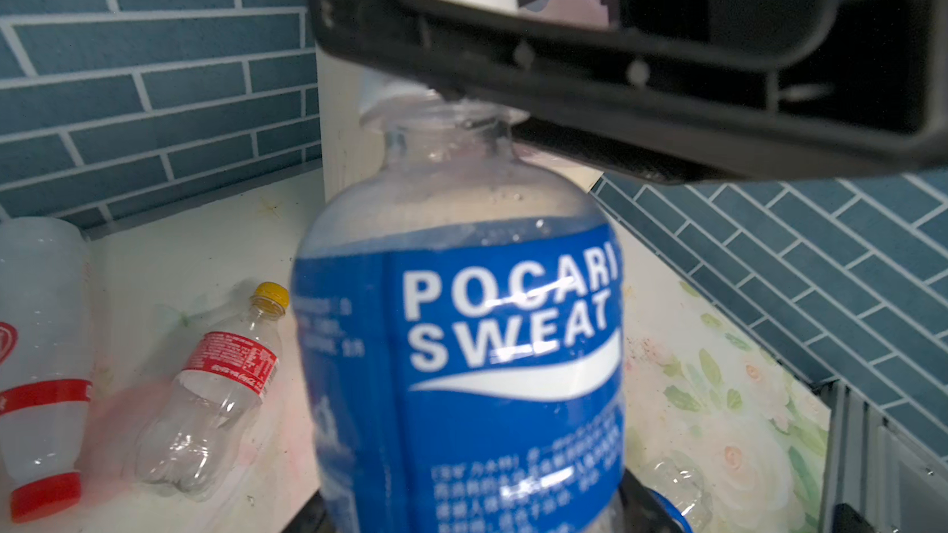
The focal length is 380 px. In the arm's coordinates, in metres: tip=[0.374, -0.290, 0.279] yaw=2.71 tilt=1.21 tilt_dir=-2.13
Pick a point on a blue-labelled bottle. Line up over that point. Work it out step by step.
Blue-labelled bottle: pixel (464, 363)
Going straight down, the gripper lands at: (479, 473)
Offset right in the picture ≈ -0.018 m
Offset up in the picture ≈ 0.001 m
Picture right, in the arm's axes = (cos(yaw), sin(yaw)) = (cos(2.71), sin(2.71)) = (-0.908, 0.418)
Picture up, in the arm's axes = (-sin(yaw), cos(yaw)) = (-0.418, -0.908)
Move = offset right × picture right + offset up × picture up = -0.018 × (-0.908, 0.418) + 0.001 × (-0.418, -0.908) = (0.016, -0.008) m
New position = tip + move = (0.374, -0.290) + (0.016, -0.008) = (0.390, -0.298) m
Length of the move = √(0.016² + (-0.008)²) = 0.018 m
Lined up already (within 0.02 m)? 0.018 < 0.02, so yes
